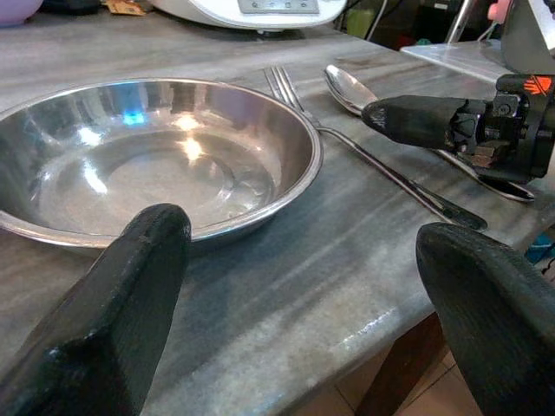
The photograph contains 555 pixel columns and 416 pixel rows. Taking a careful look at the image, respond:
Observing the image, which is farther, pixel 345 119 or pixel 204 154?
pixel 345 119

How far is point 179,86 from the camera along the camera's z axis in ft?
0.747

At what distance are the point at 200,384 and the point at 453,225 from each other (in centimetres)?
9.3

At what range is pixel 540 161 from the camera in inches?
7.50

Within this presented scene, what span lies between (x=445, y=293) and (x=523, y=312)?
25 mm

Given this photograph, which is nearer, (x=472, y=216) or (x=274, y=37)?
(x=472, y=216)

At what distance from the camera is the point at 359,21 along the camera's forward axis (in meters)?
0.793

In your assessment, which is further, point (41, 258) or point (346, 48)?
point (346, 48)

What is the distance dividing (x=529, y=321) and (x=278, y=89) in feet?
1.002

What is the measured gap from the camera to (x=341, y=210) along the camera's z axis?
0.197 m

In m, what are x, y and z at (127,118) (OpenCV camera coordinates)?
(-0.097, -0.058, 0.218)

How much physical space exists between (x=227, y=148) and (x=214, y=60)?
0.211m

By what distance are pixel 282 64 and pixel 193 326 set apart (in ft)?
1.111

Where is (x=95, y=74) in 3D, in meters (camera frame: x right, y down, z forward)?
(-0.172, -0.127, 0.322)

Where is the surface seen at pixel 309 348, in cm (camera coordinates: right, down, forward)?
(1.0, 5.1, 13.1)

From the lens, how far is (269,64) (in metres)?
0.392

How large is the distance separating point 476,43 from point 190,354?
0.717 m

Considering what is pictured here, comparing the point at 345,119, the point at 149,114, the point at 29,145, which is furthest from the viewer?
the point at 345,119

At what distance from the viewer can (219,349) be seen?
0.416 feet

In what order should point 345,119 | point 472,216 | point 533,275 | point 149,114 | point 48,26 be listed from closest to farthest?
point 533,275 → point 472,216 → point 149,114 → point 345,119 → point 48,26

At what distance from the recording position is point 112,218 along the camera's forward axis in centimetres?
17.5

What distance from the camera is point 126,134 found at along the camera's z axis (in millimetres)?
216

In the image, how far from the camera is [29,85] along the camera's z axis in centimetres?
28.9
